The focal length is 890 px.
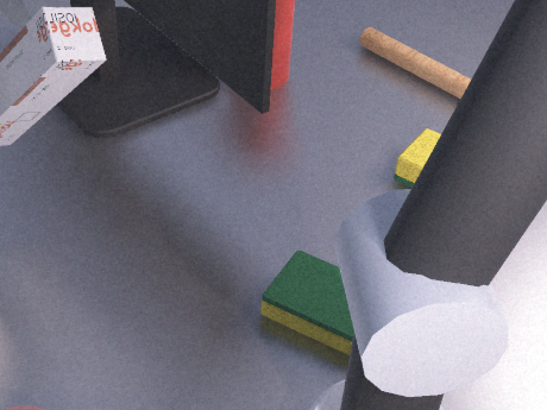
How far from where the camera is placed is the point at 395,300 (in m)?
0.490

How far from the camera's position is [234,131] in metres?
0.957

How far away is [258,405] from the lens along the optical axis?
69.9 cm

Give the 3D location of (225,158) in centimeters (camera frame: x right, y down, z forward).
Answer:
(-5.0, -4.8, 92.2)

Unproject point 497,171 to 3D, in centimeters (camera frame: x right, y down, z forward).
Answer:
(11.1, -1.6, 44.3)

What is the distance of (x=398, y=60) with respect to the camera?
3.451 ft

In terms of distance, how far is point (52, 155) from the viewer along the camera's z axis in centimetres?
91.2

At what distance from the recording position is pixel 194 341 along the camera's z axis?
0.743 meters

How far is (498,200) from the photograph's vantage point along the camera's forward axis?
45.3 cm

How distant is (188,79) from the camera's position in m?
1.007

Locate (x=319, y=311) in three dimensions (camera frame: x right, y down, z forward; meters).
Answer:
(0.038, 0.089, 0.742)

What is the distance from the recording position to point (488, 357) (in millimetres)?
517
